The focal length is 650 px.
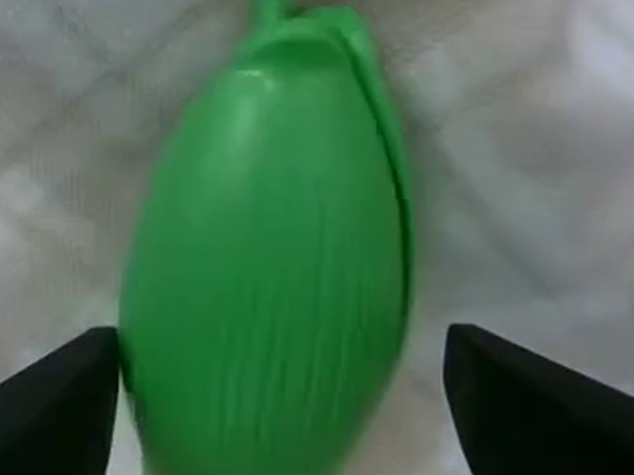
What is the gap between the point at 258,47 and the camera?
0.092 m

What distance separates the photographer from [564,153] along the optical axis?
0.358ft

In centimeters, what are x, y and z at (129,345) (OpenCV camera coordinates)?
(-3.0, 1.7, 10.1)

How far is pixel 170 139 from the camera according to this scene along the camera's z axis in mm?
99

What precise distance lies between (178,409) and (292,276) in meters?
0.028

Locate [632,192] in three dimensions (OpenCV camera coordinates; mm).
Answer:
(50, -7, 113)

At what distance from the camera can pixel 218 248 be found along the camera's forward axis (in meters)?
0.092

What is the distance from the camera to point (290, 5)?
9.8cm

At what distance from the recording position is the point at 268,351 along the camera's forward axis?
0.095m

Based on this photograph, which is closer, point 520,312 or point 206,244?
point 206,244

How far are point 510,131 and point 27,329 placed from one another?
0.093 m

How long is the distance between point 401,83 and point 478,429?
2.07 inches

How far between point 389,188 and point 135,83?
1.73 inches

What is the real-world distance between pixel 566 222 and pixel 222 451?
0.221ft

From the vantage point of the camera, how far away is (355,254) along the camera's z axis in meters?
0.095

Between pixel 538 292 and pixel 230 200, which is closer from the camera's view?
pixel 230 200

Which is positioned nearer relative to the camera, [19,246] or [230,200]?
[230,200]

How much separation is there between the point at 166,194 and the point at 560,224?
0.214 feet

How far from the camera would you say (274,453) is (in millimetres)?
100

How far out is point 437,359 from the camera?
12.5cm

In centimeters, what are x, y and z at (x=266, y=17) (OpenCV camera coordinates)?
(-0.8, -3.2, 9.6)
